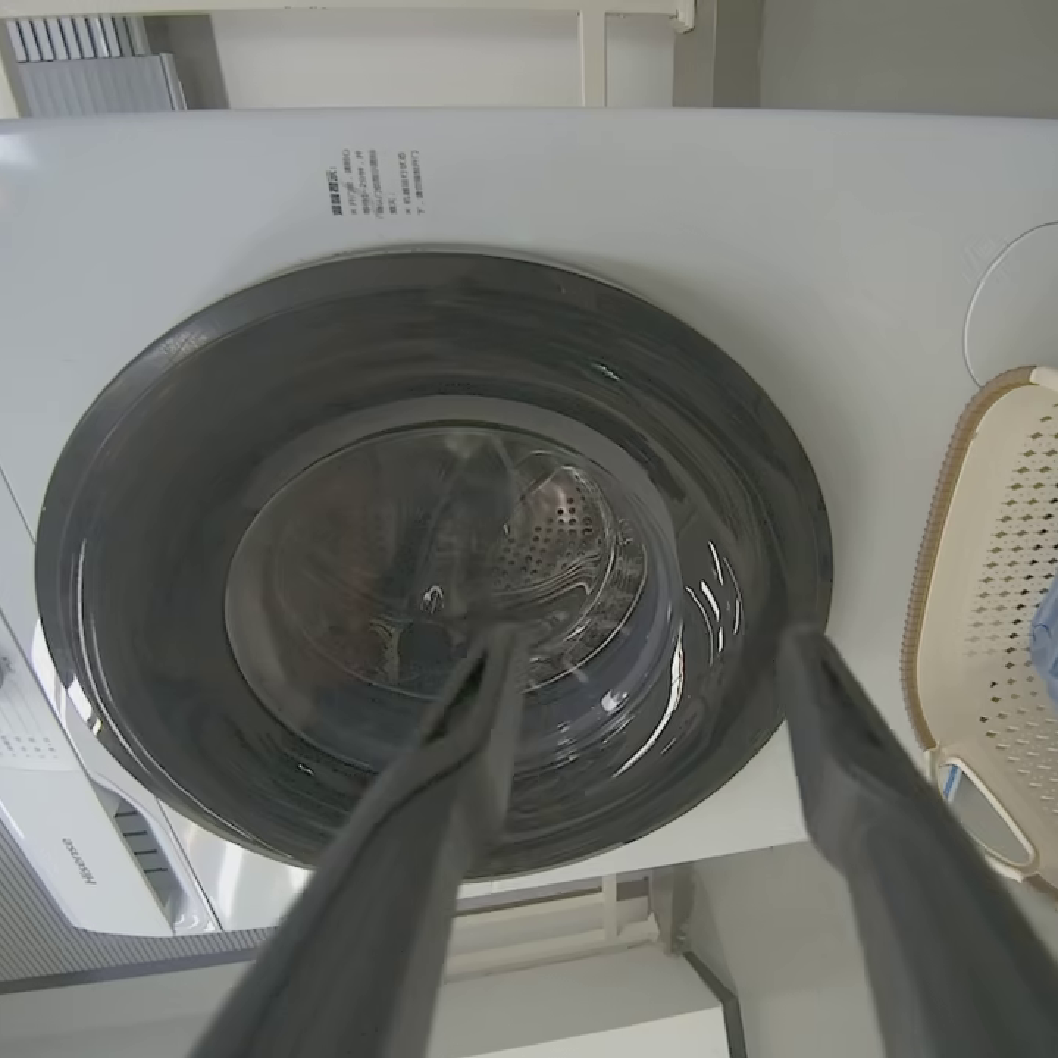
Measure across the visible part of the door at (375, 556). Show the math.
True size ≈ 43.2 cm
Edge pixels: (40, 527), (829, 596)
Size in the image = √((829 - 40)² + (596 - 527)²) = 792 px
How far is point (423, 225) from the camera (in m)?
0.348
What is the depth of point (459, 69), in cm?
99.9
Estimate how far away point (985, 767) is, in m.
0.478
